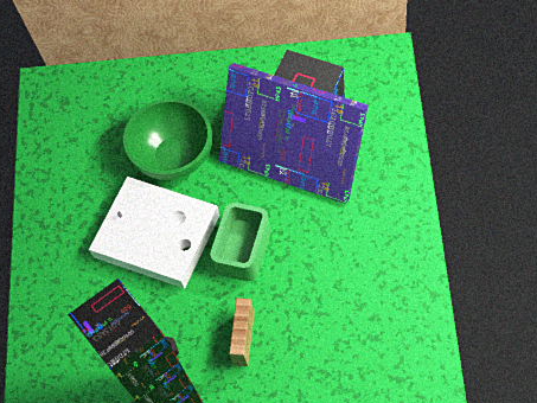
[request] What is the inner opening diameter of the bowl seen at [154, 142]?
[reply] 0.096 metres
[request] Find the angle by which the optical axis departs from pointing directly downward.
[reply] 29 degrees
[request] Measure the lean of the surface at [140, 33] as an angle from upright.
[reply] 0 degrees
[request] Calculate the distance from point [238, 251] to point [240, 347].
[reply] 0.137 metres
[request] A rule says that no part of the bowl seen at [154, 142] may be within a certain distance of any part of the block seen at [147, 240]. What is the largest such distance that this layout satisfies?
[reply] 0.008 metres
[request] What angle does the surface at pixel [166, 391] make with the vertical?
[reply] 0 degrees
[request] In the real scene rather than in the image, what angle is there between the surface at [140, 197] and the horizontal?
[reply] 0 degrees
